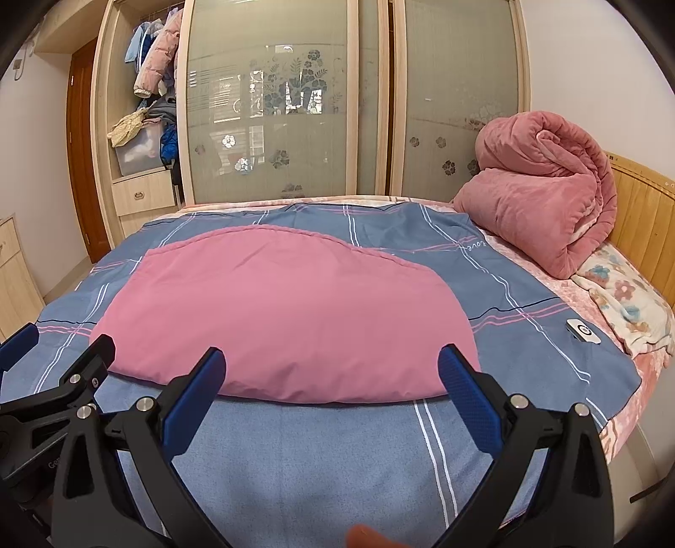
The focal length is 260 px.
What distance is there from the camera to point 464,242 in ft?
2.447

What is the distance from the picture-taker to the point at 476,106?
3.317ft

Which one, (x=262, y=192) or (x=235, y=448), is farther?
(x=262, y=192)

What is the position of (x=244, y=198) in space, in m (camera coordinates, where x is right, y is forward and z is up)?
(-0.427, 1.160, 0.369)

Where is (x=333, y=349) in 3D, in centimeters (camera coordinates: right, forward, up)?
(0.0, 25.4, -7.4)

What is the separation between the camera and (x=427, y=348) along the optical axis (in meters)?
0.265

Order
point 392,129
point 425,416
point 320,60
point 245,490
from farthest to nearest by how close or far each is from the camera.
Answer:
point 392,129 → point 320,60 → point 425,416 → point 245,490

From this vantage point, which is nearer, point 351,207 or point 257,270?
point 257,270

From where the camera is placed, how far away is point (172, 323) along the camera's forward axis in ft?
0.786

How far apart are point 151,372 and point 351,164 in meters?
1.145

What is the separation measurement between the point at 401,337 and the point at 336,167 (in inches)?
41.09

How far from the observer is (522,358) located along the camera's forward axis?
329 millimetres

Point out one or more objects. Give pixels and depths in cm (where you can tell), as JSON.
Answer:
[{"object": "wooden headboard", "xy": [650, 211]}, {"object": "large pink cloth", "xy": [291, 312], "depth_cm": 26.0}, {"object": "rolled pink quilt", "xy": [544, 190], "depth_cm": 58.2}, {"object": "blue checked bed cover", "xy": [321, 455], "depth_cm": 22.1}]

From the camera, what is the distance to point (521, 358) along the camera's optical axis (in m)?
0.330

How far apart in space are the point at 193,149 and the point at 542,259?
1.458 metres

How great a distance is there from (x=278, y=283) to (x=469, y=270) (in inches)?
20.51

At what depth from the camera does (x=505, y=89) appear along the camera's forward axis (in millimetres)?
943

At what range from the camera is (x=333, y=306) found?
0.270 metres
